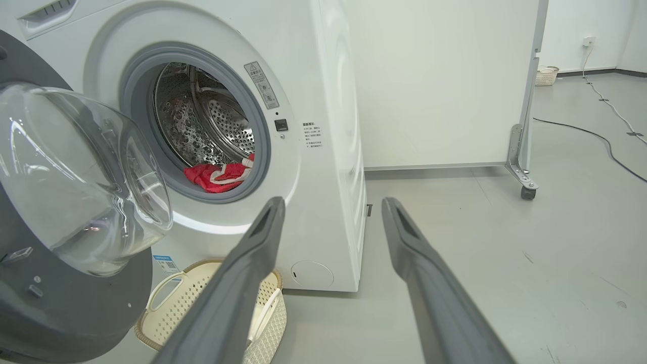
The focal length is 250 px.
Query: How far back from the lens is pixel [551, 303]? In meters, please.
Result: 0.473
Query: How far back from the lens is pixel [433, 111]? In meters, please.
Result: 0.858
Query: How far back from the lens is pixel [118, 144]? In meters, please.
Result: 0.352
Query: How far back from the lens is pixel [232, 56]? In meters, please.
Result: 0.394
